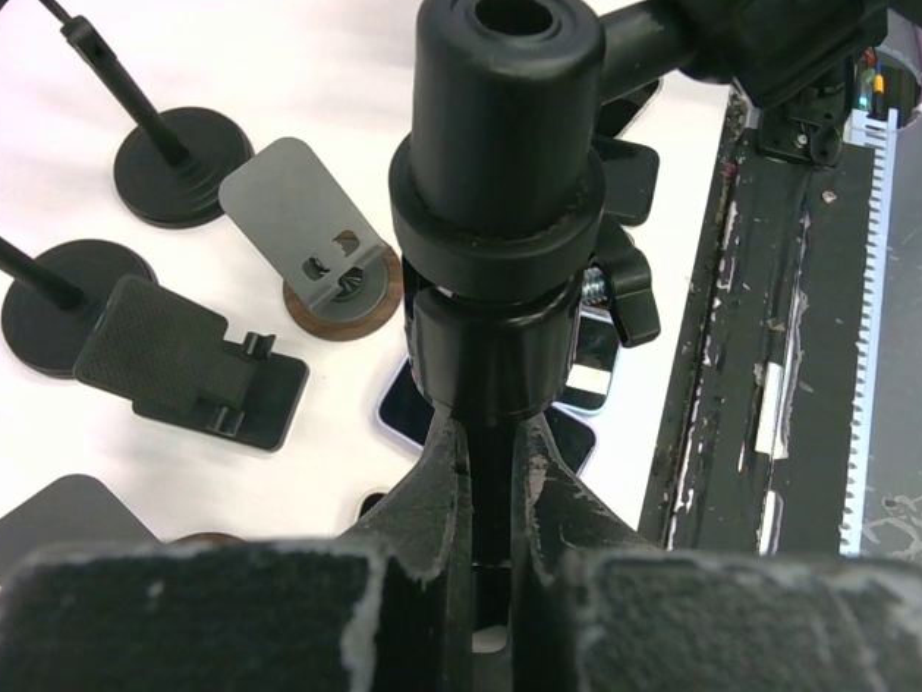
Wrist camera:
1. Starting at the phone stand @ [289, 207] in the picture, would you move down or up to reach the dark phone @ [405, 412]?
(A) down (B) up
A
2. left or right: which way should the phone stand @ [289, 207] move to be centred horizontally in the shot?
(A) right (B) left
A
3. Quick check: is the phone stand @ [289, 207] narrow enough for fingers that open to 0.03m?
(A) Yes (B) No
B
